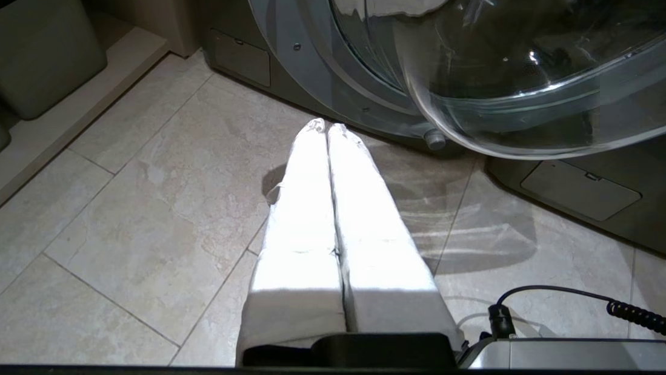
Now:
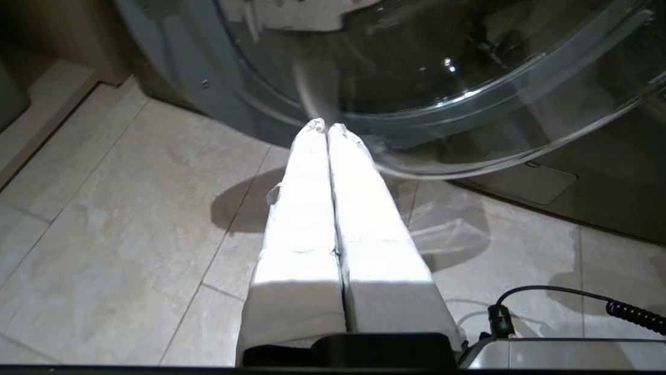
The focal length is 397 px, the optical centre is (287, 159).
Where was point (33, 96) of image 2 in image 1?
[110, 58]
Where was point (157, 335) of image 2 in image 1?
[201, 290]
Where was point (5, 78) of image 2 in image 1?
[90, 37]
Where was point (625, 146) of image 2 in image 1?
out of view
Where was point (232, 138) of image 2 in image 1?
[289, 117]
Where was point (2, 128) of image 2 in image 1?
[80, 83]
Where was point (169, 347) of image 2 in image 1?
[212, 303]
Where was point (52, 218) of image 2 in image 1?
[116, 171]
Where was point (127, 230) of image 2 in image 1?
[183, 190]
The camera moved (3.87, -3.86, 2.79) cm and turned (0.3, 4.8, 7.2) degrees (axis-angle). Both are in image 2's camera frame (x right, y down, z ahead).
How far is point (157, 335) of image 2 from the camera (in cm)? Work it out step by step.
Same point in image 1: (201, 290)
Lens distortion: small
Without the rotation = (201, 290) rotated by (-0.3, -4.8, -7.2) degrees = (183, 307)
Parallax in y = 307 - 335 = -28 px
Pixels from centre = 307 - 159 = 148 px
Depth = (focal length * move down - pixels from centre * move ahead) / parallax = (397 * (-3.86) - 148 * 2.79) / (-28) = (-1532.42 - 412.92) / (-28) = -1945.34 / (-28) = 69.5 cm
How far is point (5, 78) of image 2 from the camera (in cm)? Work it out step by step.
Same point in image 1: (90, 37)
Lens distortion: small
Without the rotation = (90, 37) rotated by (-0.3, -4.8, -7.2) degrees = (32, 62)
Parallax in x = 32 - 5 = 27 px
Pixels from centre = 32 - 287 = -255 px
Depth = (focal length * move right - pixels from centre * move ahead) / parallax = (397 * 3.87 - (-255) * 2.79) / 27 = (1536.39 - (-711.45)) / 27 = 2247.84 / 27 = 83.3 cm
